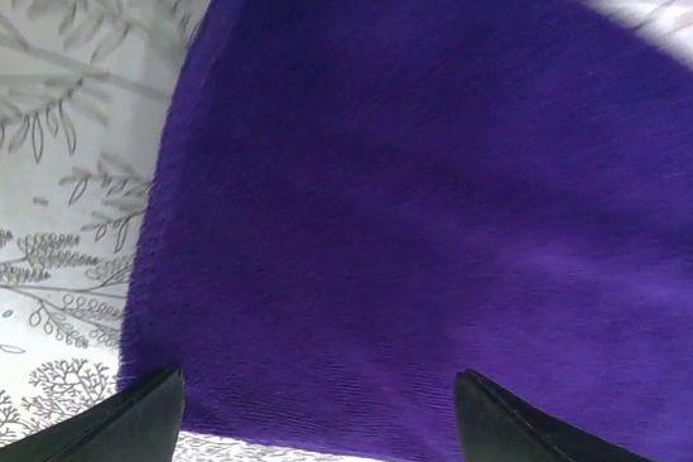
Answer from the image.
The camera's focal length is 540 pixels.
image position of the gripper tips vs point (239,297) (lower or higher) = lower
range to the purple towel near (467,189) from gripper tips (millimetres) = 64
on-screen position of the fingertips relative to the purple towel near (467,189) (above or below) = below
